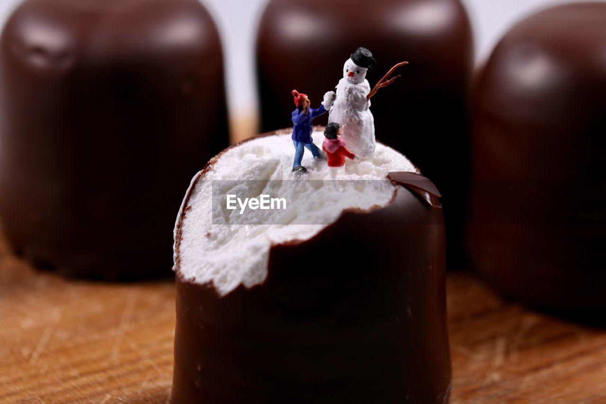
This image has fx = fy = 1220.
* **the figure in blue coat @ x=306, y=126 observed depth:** 9.5 in
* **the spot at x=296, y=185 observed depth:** 9.5 in
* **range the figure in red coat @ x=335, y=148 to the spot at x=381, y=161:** 0.6 in
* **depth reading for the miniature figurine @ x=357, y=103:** 9.5 in
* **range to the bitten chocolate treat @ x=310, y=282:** 9.1 in
